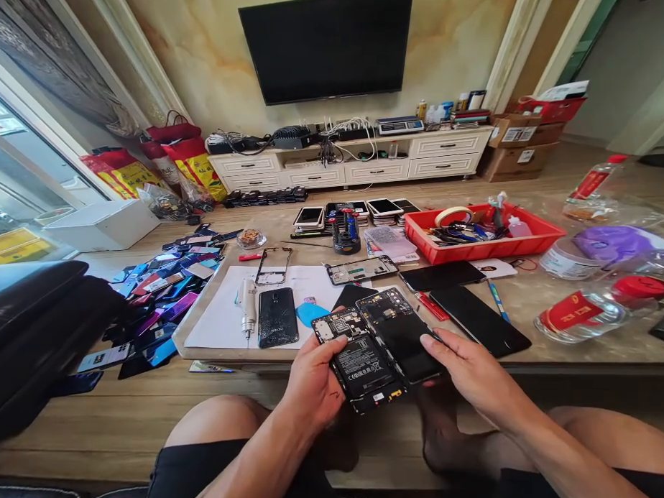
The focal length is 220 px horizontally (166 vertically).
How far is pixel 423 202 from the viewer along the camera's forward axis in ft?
2.807

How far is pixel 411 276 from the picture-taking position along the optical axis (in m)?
0.677

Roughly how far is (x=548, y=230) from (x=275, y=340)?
26.95 inches

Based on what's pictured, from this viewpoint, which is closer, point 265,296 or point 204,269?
point 265,296

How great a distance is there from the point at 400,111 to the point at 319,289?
75.18 inches

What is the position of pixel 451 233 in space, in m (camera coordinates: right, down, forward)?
(0.331, -0.058, 0.633)

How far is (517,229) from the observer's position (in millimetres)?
588

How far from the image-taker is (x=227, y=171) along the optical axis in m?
1.751

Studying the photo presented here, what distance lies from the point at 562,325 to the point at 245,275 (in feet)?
2.060

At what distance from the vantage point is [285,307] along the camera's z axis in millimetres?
482

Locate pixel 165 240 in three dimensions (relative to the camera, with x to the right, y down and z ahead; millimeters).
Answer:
(-1245, -85, 1631)

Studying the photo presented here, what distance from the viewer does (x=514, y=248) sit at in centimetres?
54.0

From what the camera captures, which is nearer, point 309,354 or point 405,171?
point 309,354

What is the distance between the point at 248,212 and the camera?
1.820 meters

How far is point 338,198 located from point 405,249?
4.451 feet

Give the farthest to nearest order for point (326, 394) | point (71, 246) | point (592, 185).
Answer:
point (71, 246) > point (592, 185) > point (326, 394)

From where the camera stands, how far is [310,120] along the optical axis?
1.733 metres

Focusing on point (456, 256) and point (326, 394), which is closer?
point (326, 394)

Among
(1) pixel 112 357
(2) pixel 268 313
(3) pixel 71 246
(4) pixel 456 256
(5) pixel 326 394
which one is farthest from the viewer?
(3) pixel 71 246

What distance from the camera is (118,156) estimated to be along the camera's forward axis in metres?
1.483

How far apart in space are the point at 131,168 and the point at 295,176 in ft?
3.922

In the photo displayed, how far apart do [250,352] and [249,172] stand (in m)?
1.765

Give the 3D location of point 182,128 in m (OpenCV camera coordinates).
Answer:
(-1.076, -1.137, 1.553)
